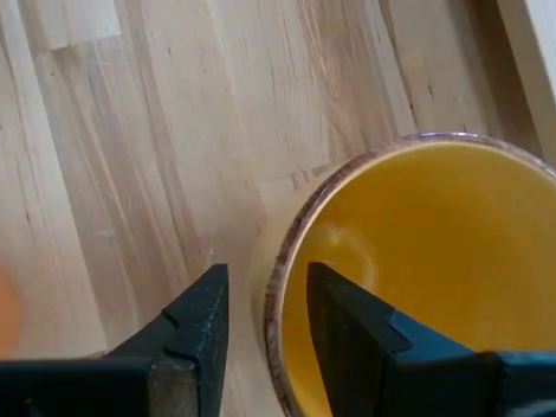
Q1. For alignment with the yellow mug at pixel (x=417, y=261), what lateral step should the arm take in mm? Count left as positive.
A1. -58

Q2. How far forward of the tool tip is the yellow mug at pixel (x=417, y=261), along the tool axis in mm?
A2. 32

